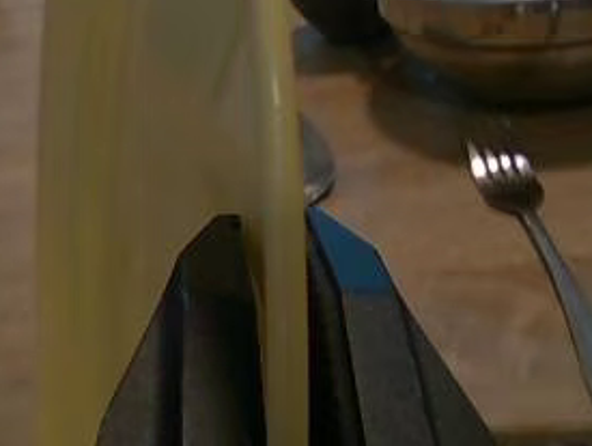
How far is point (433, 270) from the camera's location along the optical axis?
0.336 meters

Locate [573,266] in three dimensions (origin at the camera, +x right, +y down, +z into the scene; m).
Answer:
(0.095, 0.014, 0.324)

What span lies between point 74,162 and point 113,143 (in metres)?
0.029

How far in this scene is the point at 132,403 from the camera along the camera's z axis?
75 mm

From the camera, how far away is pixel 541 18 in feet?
1.171

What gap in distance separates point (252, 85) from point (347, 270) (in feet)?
0.068

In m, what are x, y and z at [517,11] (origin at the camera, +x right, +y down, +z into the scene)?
(0.087, -0.084, 0.357)

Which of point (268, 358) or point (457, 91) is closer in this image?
point (268, 358)

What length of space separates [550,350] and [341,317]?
228 millimetres

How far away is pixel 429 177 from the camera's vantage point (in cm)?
38.6

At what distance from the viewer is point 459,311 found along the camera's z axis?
1.037 ft

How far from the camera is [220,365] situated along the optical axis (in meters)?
0.077

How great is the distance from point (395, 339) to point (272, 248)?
0.54 inches

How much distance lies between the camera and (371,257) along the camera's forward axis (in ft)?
0.292

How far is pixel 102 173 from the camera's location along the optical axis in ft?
0.579

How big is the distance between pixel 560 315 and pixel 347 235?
0.757ft

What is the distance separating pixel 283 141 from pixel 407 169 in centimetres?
32.4

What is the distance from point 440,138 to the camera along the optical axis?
410mm

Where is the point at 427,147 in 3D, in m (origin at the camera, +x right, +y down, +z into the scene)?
(0.058, -0.034, 0.407)
